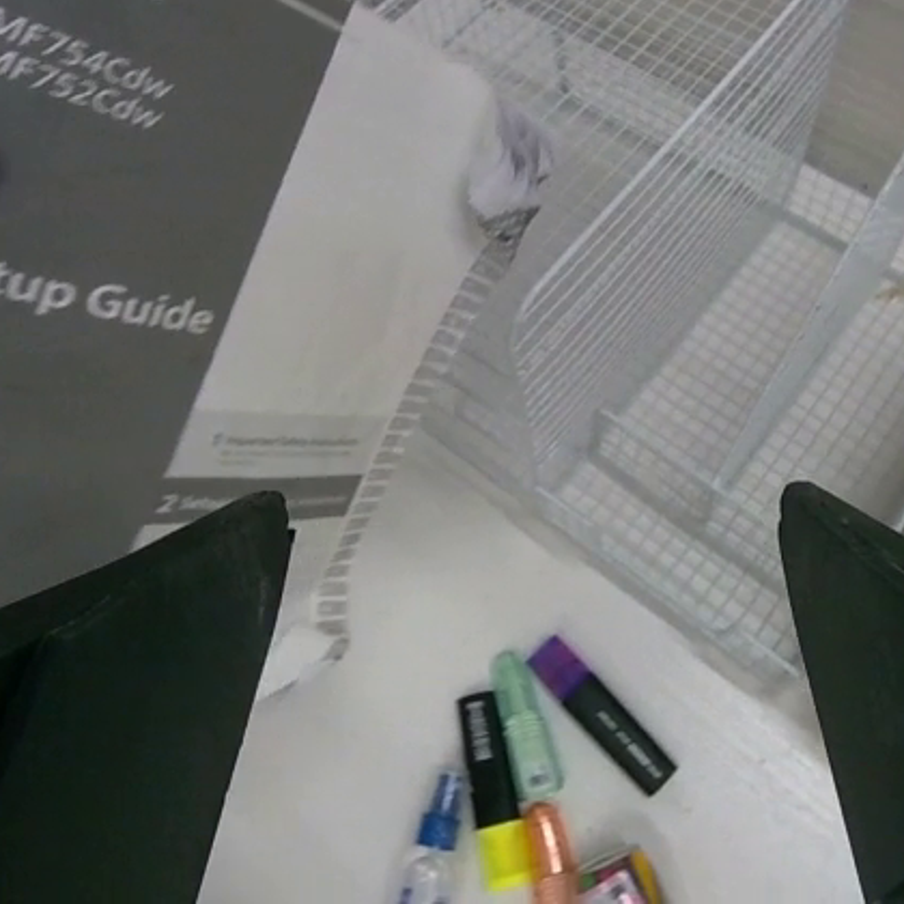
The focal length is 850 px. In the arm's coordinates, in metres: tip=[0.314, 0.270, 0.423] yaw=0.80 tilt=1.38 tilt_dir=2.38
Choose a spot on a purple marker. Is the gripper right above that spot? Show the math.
Purple marker: pixel (560, 668)
Where the gripper would land: (590, 754)
Gap right in the image ~ -0.016 m
Gap up in the image ~ 0.047 m
Image right, in the arm's axes = (cos(yaw), sin(yaw)) = (cos(0.80), sin(0.80)) = (0.697, 0.717)
Image up, in the arm's axes = (-sin(yaw), cos(yaw)) = (-0.717, 0.697)
Move = gap right * image right + gap up * image up = -0.016 * (0.697, 0.717) + 0.047 * (-0.717, 0.697) = (-0.045, 0.021) m
New position = tip + move = (0.314, 0.270) + (-0.045, 0.021) = (0.269, 0.291) m
Length of the move = sqrt((-0.045)**2 + 0.021**2) = 0.050 m
Lined up (within 0.02 m)? 0.050 >= 0.02, so no
